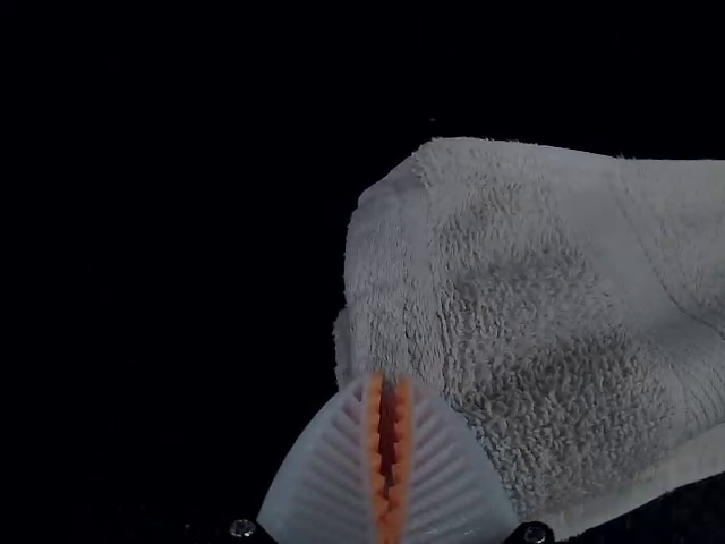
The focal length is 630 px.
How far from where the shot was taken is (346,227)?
8.02 inches

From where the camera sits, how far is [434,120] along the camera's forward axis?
0.730 feet
